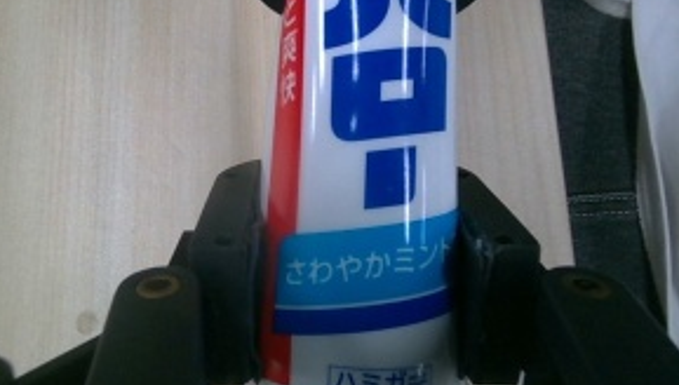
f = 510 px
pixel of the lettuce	Not found
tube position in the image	column 384, row 97
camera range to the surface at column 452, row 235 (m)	0.072
